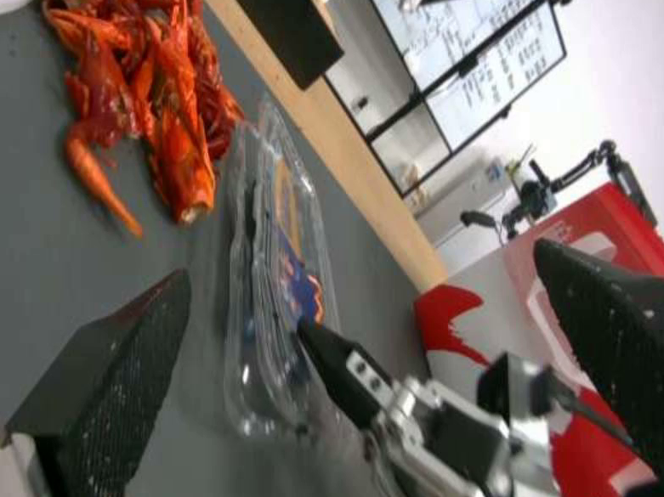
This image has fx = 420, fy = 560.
How far apart, point to point, are the spot at x=597, y=332 and the spot at x=602, y=11 in millimeters? Answer in JSON.
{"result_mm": 3074}

Please tell me whether the spot at x=102, y=287 or the spot at x=602, y=11 is farther from the camera. Answer in JSON.
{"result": "spot at x=602, y=11"}

Camera-to-spot at x=186, y=109 range in millimeters? Answer in JSON.
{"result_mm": 259}

Is the spot at x=399, y=160 nearer the camera than the spot at x=597, y=332, or is it the reverse? Answer in JSON.
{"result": "spot at x=597, y=332"}

Please tell me the depth of the spot at x=390, y=395 as seen from the camera. [millimeters] Answer in JSON.
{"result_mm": 223}

Estimate depth: the spot at x=570, y=14. [millimeters] Answer in JSON.
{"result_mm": 2489}

